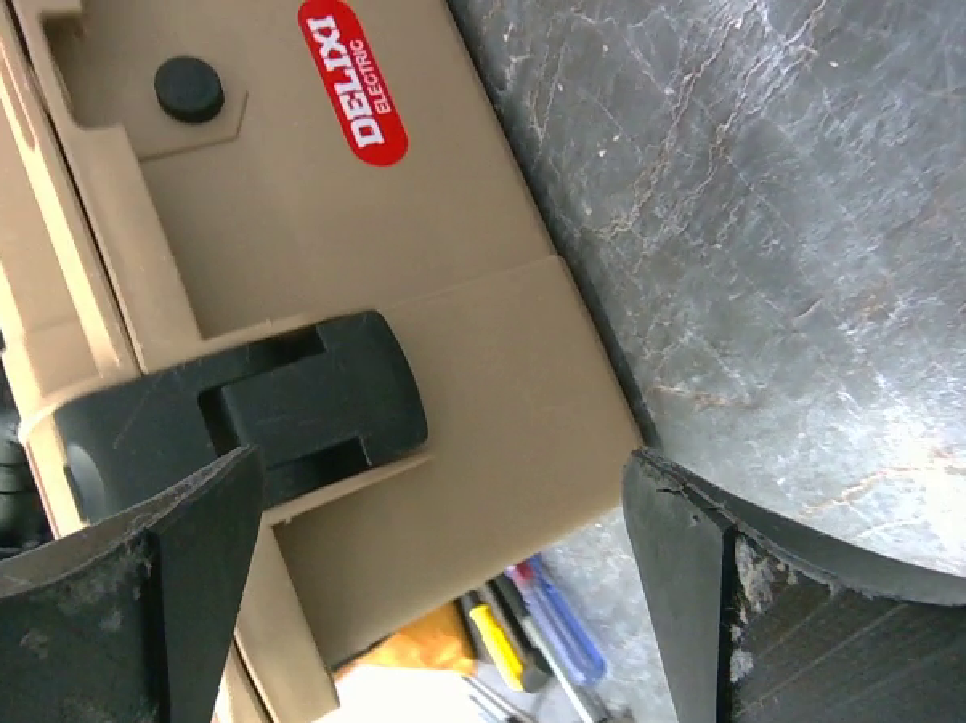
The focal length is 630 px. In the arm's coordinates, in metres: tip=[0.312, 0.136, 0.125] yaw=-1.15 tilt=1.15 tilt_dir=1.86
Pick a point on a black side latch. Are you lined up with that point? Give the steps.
Black side latch: pixel (260, 417)
Where the gripper would land if lowered vertically: (789, 335)
Error right in the picture ≈ -0.056 m
Error up in the picture ≈ -0.023 m
Picture right, in the arm's axes = (cos(yaw), sin(yaw)) = (cos(-1.15), sin(-1.15)) = (0.408, -0.913)
Picture up, in the arm's axes = (-sin(yaw), cos(yaw)) = (0.913, 0.408)
Move = error right × picture right + error up × picture up = -0.056 × (0.408, -0.913) + (-0.023) × (0.913, 0.408) = (-0.044, 0.042) m
Target = tip + move = (0.312, 0.136) + (-0.044, 0.042) = (0.268, 0.178) m
Distance to move = √((-0.044)² + 0.042²) = 0.061 m
Lined up (within 0.02 m)? 0.061 ≥ 0.02, so no
